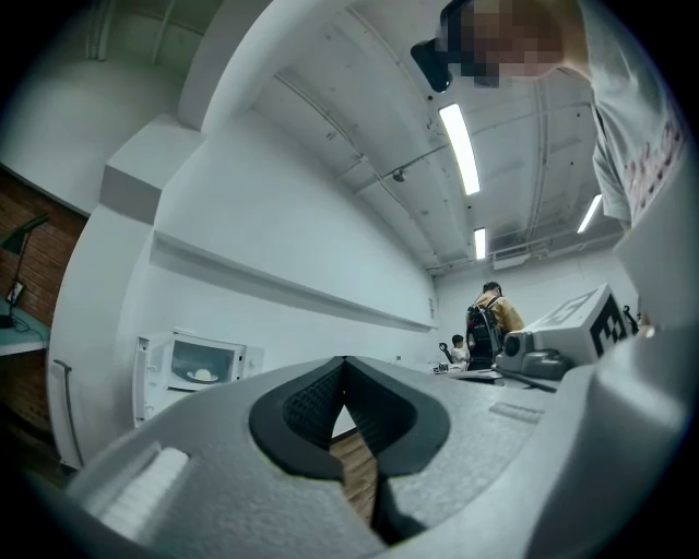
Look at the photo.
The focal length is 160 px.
Compared with the microwave at column 202, row 364, is the spot at column 245, row 261 closer to the camera?
No
Would the spot at column 264, row 258 be farther from the viewpoint than the spot at column 488, row 189?
No
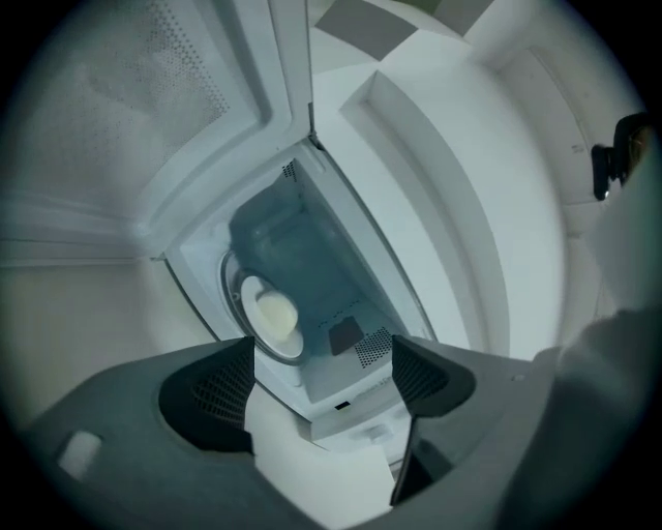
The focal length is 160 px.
Compared with the turntable at column 229, row 295, is the spot at column 345, row 291 closer to the camera?
No
Would the spot at column 308, row 251 be farther from the viewpoint than the spot at column 335, row 213?
Yes
